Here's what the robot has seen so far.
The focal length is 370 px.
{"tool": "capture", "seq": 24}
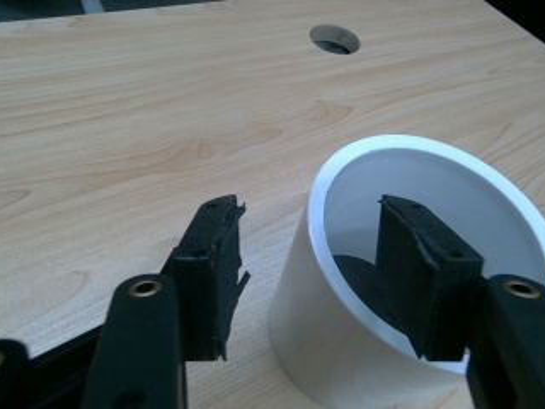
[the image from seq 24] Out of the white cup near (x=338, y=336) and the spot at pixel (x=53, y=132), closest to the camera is the white cup near (x=338, y=336).
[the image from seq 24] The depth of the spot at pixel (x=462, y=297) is 73 millimetres.
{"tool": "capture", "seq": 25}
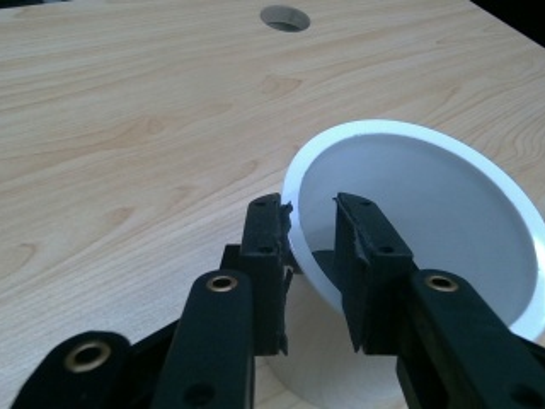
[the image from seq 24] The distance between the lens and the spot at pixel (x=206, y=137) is 257 millimetres.
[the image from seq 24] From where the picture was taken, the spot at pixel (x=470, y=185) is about 142 millimetres away.
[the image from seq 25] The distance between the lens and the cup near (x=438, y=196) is 145 millimetres.
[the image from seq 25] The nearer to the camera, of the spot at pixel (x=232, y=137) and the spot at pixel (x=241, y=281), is the spot at pixel (x=241, y=281).
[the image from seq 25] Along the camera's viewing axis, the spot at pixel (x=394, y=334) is 76 millimetres out.
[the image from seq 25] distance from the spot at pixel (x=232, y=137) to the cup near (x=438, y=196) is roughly 152 millimetres
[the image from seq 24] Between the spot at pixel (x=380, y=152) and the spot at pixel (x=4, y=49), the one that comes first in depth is the spot at pixel (x=380, y=152).
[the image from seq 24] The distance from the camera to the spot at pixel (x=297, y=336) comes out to 146 millimetres.
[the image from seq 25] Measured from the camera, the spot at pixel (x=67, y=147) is 232 millimetres away.
